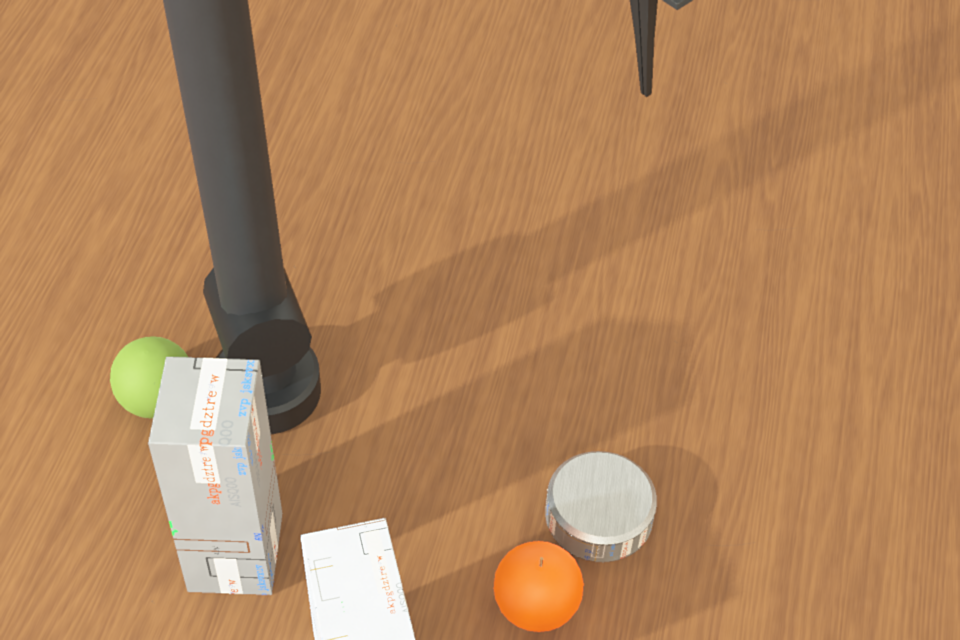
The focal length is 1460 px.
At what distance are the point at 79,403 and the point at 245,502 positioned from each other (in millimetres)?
277

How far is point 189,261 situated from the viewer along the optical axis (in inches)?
51.88

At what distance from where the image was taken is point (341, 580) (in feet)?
3.137

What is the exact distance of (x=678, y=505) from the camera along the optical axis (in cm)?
116.8

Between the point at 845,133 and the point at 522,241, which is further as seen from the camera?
the point at 845,133

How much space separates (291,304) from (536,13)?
0.569 meters

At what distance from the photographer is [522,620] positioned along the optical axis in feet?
3.482

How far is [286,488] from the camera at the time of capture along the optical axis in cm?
116.8

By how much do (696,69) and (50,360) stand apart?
0.705m

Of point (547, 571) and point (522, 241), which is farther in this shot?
point (522, 241)

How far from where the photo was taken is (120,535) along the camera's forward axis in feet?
3.730

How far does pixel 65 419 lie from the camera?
1205 millimetres

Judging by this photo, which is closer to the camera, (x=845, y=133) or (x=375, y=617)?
(x=375, y=617)

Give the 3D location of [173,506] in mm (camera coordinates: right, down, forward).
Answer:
(-212, 129, 1013)

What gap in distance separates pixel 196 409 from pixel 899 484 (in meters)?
0.576

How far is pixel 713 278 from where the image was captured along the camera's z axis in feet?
4.334

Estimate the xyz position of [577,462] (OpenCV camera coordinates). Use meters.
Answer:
(0.077, 0.112, 1.149)
